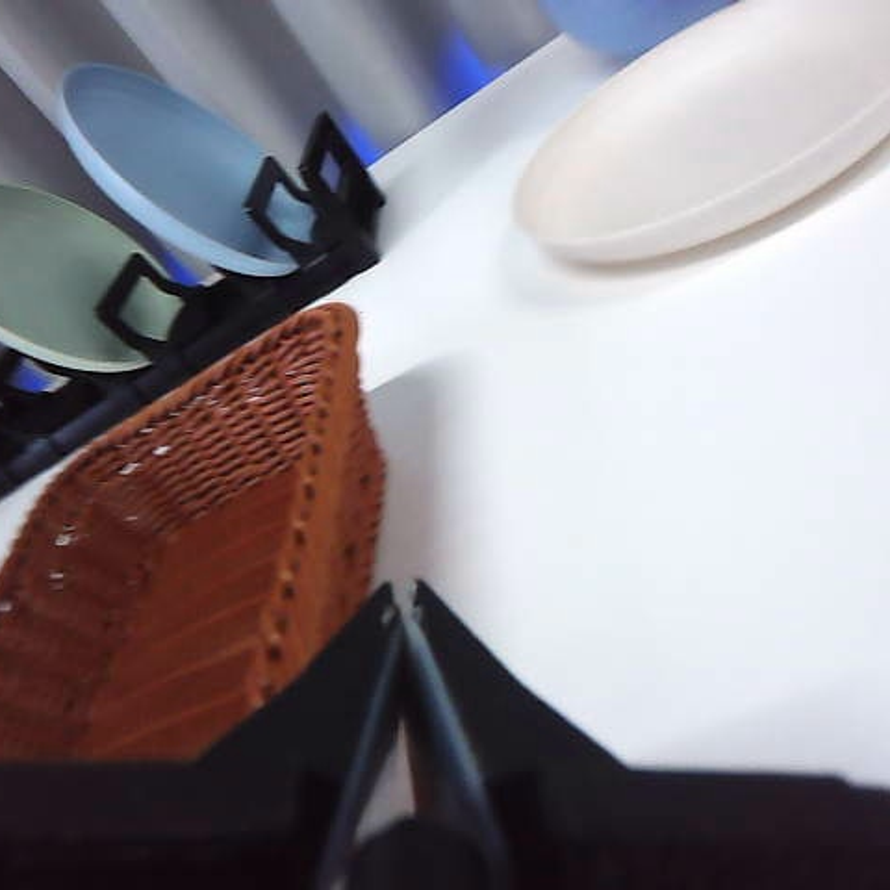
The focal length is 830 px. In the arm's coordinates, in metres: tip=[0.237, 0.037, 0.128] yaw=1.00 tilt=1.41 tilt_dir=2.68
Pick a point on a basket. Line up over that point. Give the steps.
Basket: pixel (167, 575)
Where the gripper would land: below the image
Error right in the image ≈ -0.193 m
Error up in the image ≈ 0.217 m
Image right, in the arm's axes = (cos(yaw), sin(yaw)) = (cos(1.00), sin(1.00)) = (0.540, 0.841)
Image up, in the arm's axes = (-sin(yaw), cos(yaw)) = (-0.841, 0.540)
Move = error right * image right + error up * image up = -0.193 * (0.540, 0.841) + 0.217 * (-0.841, 0.540) = (-0.287, -0.045) m
New position = tip + move = (0.237, 0.037) + (-0.287, -0.045) = (-0.050, -0.008) m
Length of the move = sqrt((-0.287)^2 + (-0.045)^2) = 0.291 m
Lined up before moving (within 0.02 m)? 0.291 >= 0.02, so no
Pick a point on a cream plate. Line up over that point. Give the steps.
Cream plate: pixel (744, 121)
Where the gripper would land: below the image
Error right in the image ≈ 0.138 m
Error up in the image ≈ 0.327 m
Image right, in the arm's axes = (cos(yaw), sin(yaw)) = (cos(1.00), sin(1.00)) = (0.540, 0.841)
Image up, in the arm's axes = (-sin(yaw), cos(yaw)) = (-0.841, 0.540)
Move = error right * image right + error up * image up = 0.138 * (0.540, 0.841) + 0.327 * (-0.841, 0.540) = (-0.200, 0.293) m
New position = tip + move = (0.237, 0.037) + (-0.200, 0.293) = (0.037, 0.330) m
Length of the move = sqrt((-0.200)^2 + 0.293^2) = 0.355 m
Lined up before moving (within 0.02 m)? 0.355 >= 0.02, so no
